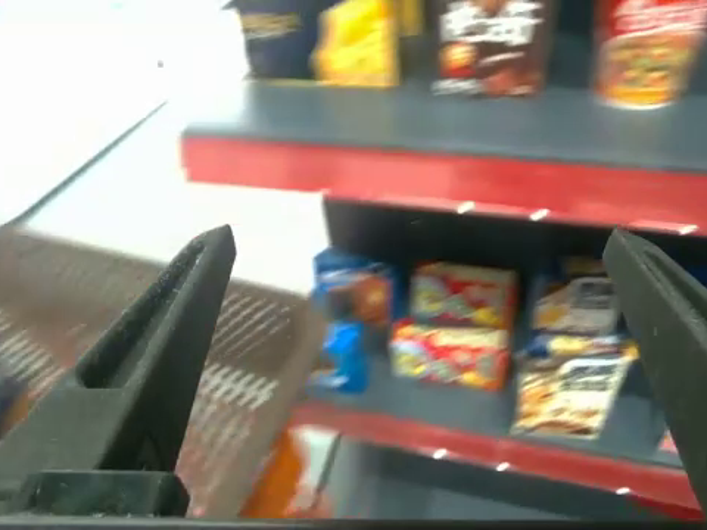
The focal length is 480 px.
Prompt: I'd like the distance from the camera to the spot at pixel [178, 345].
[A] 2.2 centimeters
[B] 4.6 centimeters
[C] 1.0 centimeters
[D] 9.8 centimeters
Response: D

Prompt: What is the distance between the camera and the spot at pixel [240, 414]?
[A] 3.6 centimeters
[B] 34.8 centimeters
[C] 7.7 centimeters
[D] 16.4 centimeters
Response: B

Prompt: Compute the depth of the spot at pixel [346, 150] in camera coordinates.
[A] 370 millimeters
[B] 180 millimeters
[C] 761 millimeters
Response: A

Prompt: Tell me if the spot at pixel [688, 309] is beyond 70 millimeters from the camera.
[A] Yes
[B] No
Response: A

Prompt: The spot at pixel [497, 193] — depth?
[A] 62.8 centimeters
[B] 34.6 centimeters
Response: B

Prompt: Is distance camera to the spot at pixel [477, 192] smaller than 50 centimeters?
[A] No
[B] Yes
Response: B

